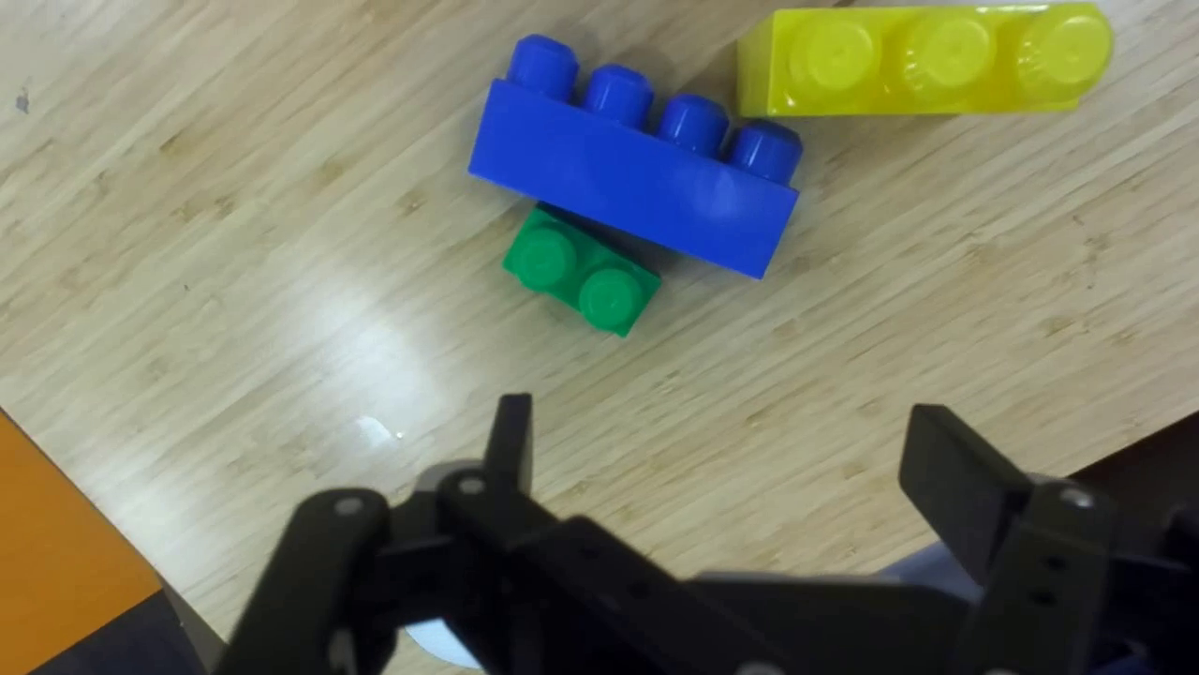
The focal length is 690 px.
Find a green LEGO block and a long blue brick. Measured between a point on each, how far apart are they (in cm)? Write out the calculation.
Green LEGO block: pixel (580, 269), depth ≈ 28.4 cm
Long blue brick: pixel (636, 178), depth ≈ 26.5 cm
Difference across the image ≈ 4.0 cm
Depth difference = 28.4 - 26.5 = 1.9 cm
Total distance = sqrt(difference across the image^2 + depth difference^2) = sqrt(4.0^2 + 1.9^2) = 4.4 cm
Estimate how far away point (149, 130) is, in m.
0.298
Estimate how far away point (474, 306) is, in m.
0.314
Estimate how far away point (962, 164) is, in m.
0.289
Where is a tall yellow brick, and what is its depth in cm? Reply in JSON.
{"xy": [937, 61], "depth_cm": 18.3}
